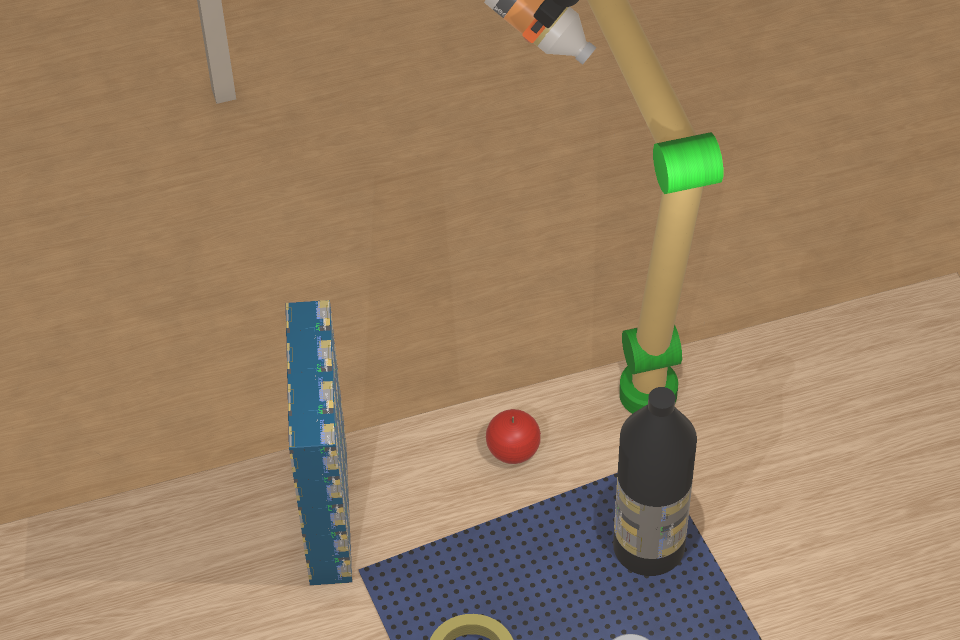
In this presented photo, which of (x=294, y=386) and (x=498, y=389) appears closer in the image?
(x=294, y=386)

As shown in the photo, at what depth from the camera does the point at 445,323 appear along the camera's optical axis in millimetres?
3956

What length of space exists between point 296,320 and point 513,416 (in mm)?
344

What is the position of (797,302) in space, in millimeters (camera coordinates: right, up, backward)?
(581, 32, -3973)

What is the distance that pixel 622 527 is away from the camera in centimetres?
258.4

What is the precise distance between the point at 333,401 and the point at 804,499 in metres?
0.640

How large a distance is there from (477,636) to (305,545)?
0.764ft

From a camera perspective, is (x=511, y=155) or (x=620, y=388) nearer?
(x=620, y=388)

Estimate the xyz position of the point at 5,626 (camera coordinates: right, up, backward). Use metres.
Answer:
(-0.570, -0.368, -2.609)

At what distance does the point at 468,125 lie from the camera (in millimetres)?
4253

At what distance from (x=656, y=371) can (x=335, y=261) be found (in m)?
1.425

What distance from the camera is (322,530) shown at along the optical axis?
2540mm

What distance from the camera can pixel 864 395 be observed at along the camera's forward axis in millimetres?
2797

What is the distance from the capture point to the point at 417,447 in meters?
2.758

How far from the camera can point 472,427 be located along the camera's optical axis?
2776 mm

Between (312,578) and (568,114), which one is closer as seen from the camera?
(312,578)

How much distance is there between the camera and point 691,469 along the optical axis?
2492 mm
